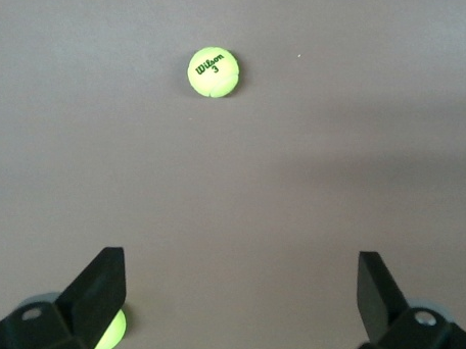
Tell me how the hand must move, in its own frame, to be at the ball. Round it. Answer: It needs 2 inches to the left, 4 inches up and 14 inches forward.
